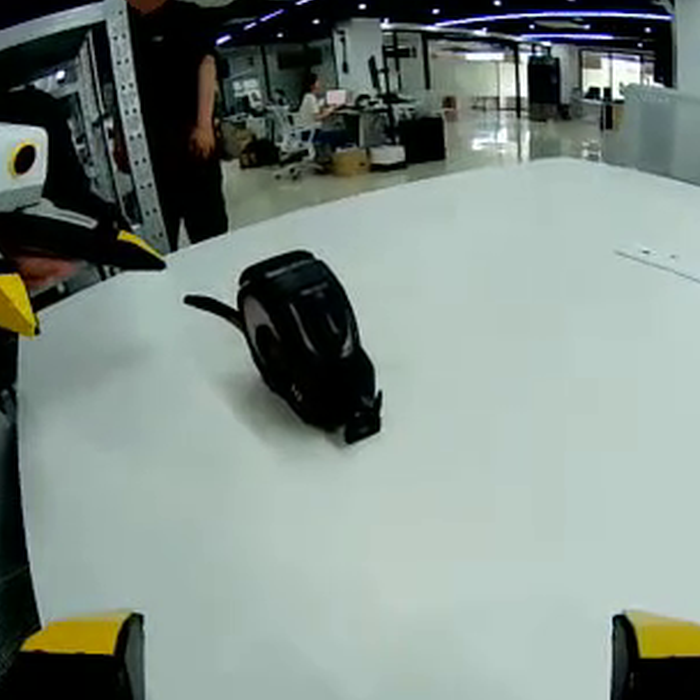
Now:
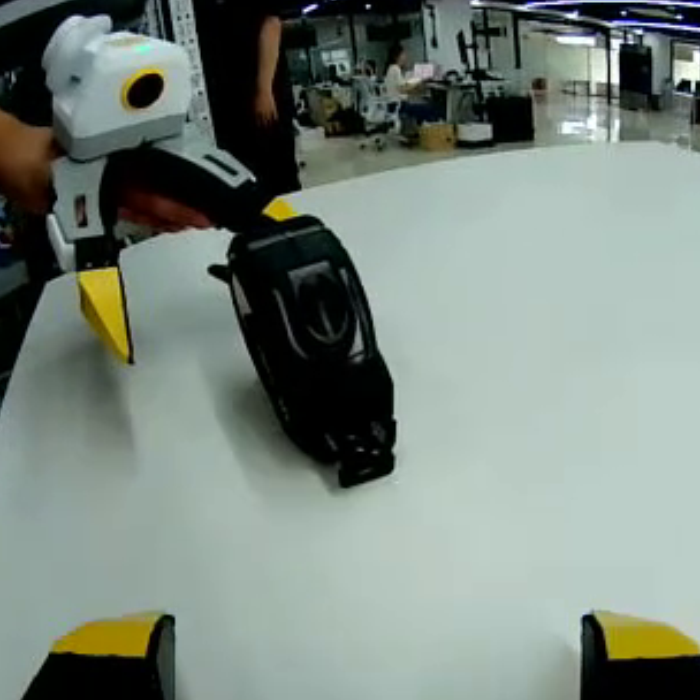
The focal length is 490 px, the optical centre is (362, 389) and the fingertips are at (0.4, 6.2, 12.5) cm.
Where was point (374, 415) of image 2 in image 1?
[362, 391]
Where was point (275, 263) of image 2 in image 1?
[286, 286]
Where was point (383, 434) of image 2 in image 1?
[371, 402]
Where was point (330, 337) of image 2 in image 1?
[336, 336]
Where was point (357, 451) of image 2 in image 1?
[355, 415]
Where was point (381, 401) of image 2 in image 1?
[366, 382]
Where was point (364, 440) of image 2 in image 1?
[359, 408]
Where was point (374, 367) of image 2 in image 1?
[358, 358]
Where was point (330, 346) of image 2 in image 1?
[335, 343]
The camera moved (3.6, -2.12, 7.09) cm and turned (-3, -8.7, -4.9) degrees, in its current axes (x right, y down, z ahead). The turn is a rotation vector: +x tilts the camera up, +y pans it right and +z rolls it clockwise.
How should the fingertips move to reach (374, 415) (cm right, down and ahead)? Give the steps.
In image 1: (362, 391)
Lens distortion: small
With the camera's turn undone = (362, 391) rotated by (3, 8.7, 4.9) degrees = (438, 368)
Disparity in x = 438 − 374 = 64 px
Pixels from centre = 438 − 362 = 76 px
Depth = (focal length × move right − pixels from centre × move ahead) / disparity = (490 × 3.6 − 76 × 7.09) / 64 = (1764 − 538.84) / 64 = 1225.16 / 64 = 19.1 cm
Right of the camera = (x − centre x) × depth / focal length = (374 − 362) × 19.1 / 490 = 0.5 cm
Down from the camera = (y − centre y) × depth / focal length = (415 − 389) × 19.1 / 490 = 1.0 cm
From the fingertips = (right, down, depth) − fingertips = (0.5, 1.0, 19.1) − (0.4, 6.2, 12.5) = (0.1, -5.2, 6.6) cm
Would the fingertips close on that exact spot? no
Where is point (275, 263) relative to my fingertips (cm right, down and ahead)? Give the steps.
In image 1: (286, 286)
Lens distortion: small
With the camera's turn undone = (286, 286) rotated by (3, 8.7, 4.9) degrees = (371, 257)
Disparity in x = 371 − 275 = 96 px
Pixels from centre = 371 − 362 = 9 px
Depth = (focal length × move right − pixels from centre × move ahead) / disparity = (490 × 3.6 − 9 × 7.09) / 96 = (1764 − 63.81) / 96 = 1700.19 / 96 = 17.7 cm
Right of the camera ≈ -3.3 cm
Down from the camera ≈ -4.7 cm
From the fingertips = (right, down, depth) − fingertips = (-3.3, -4.7, 17.7) − (0.4, 6.2, 12.5) = (-3.7, -10.9, 5.2) cm
Would the fingertips close on that exact spot? no
